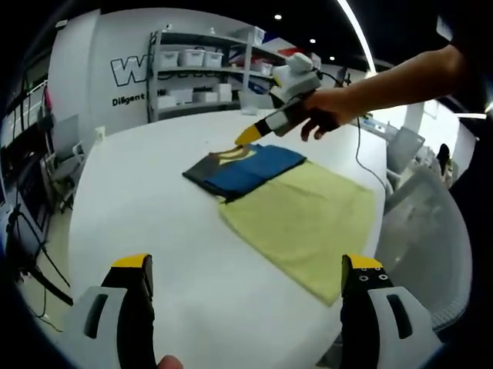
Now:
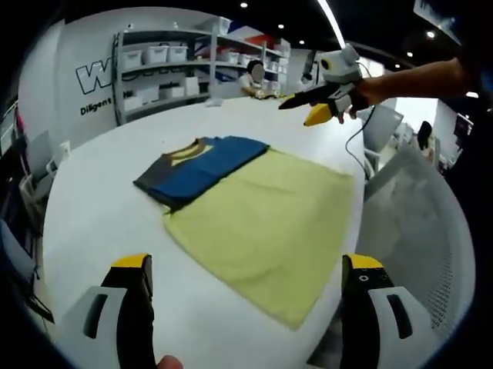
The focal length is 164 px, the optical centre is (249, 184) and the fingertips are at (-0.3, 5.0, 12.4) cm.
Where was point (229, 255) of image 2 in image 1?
[277, 242]
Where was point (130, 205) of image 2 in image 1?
[181, 193]
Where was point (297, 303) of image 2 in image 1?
[331, 285]
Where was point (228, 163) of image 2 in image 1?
[272, 168]
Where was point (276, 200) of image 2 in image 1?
[314, 203]
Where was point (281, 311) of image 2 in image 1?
[319, 290]
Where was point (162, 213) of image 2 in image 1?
[218, 202]
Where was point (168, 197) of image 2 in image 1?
[221, 190]
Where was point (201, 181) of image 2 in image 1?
[250, 180]
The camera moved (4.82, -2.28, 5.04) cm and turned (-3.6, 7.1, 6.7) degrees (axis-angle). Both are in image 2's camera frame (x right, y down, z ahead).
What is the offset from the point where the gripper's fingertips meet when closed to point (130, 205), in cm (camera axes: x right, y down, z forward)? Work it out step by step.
Match in image 1: (181, 193)
Lens distortion: too large to triangulate
Depth by eye ~ 24.6 cm
Right of the camera ~ -22.3 cm
Down from the camera ~ 4.0 cm
From the fingertips = (right, down, depth) - fingertips = (-22.3, 4.0, 24.6) - (-0.3, 5.0, 12.4) = (-22.0, -1.0, 12.2) cm
Between the fingers? no
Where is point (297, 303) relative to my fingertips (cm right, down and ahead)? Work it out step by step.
Match in image 1: (331, 285)
Lens distortion: too large to triangulate
Depth by eye ~ 14.6 cm
Right of the camera ~ 5.5 cm
Down from the camera ~ 13.7 cm
From the fingertips = (right, down, depth) - fingertips = (5.5, 13.7, 14.6) - (-0.3, 5.0, 12.4) = (5.8, 8.7, 2.2) cm
Between the fingers? no
